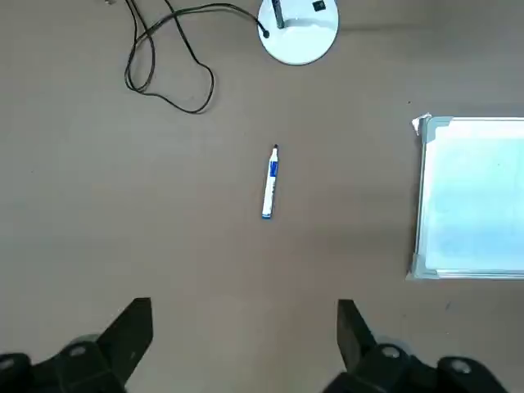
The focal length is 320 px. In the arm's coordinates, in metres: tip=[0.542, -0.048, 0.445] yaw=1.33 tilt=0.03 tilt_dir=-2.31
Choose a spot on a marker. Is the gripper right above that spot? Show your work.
Marker: pixel (273, 160)
Spot straight below the gripper: (268, 201)
Offset right in the picture: about 0.009 m
Offset up in the picture: about 0.076 m
Picture right, in the arm's axes = (cos(yaw), sin(yaw)) = (cos(1.33), sin(1.33)) = (0.238, 0.971)
Picture up, in the arm's axes = (-sin(yaw), cos(yaw)) = (-0.971, 0.238)
Move = offset right * picture right + offset up * picture up = 0.009 * (0.238, 0.971) + 0.076 * (-0.971, 0.238) = (-0.072, 0.027) m
Target = tip + move = (0.542, -0.048) + (-0.072, 0.027) = (0.470, -0.021) m
Length of the move = sqrt((-0.072)^2 + 0.027^2) = 0.077 m
Lined up (within 0.02 m)? 0.077 >= 0.02, so no
